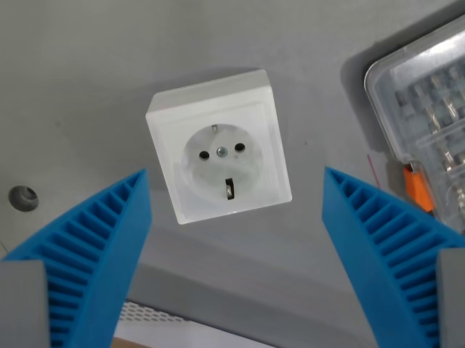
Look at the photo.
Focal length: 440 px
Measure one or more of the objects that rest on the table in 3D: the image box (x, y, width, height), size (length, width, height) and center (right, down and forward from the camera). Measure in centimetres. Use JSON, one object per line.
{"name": "white power socket", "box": [146, 70, 146, 154], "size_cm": [5.9, 5.8, 5.0], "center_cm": [-0.6, -1.7, 23.0]}

